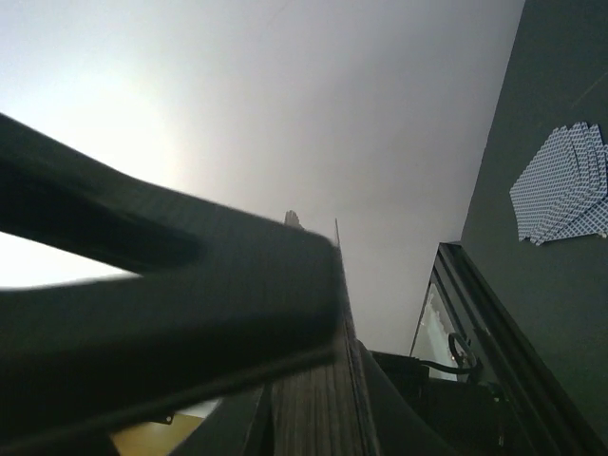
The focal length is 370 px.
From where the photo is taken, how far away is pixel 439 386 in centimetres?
32.0

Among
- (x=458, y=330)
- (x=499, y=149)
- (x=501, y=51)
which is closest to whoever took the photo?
(x=499, y=149)

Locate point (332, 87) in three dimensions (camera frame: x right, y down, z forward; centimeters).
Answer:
(4.6, -20.4, 53.5)

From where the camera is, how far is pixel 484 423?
0.986 ft

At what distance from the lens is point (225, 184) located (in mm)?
612

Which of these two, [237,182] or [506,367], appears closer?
[506,367]

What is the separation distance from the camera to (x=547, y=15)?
0.354m

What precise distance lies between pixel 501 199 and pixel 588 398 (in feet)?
0.713

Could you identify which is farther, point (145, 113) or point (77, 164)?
point (145, 113)

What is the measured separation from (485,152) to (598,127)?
0.201 m

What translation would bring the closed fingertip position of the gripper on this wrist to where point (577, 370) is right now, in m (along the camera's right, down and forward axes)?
(0.185, 0.062, 0.154)

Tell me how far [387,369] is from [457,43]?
431mm

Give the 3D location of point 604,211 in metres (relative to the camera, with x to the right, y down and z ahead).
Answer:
(0.199, -0.012, 0.240)

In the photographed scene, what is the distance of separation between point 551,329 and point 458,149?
0.325 meters

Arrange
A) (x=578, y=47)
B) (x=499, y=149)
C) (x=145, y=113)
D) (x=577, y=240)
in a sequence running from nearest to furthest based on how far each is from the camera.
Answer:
(x=577, y=240) → (x=578, y=47) → (x=499, y=149) → (x=145, y=113)

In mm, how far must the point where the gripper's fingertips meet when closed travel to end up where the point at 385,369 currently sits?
240

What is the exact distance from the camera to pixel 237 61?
53.9cm

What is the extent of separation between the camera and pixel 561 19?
1.077 ft

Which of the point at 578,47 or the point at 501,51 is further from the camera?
the point at 501,51

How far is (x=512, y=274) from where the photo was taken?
354mm

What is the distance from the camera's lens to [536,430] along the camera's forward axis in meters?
0.274

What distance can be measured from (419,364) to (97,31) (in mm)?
622

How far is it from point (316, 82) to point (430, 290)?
369 mm

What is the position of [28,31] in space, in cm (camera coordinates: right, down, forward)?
(-41.7, -30.2, 56.3)

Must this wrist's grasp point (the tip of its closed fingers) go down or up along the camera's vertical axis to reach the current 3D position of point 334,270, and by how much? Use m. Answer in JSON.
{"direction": "up", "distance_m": 0.029}

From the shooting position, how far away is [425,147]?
54.7 cm

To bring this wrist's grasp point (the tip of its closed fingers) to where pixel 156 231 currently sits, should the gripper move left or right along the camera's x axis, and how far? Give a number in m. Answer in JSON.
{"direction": "left", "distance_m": 0.021}
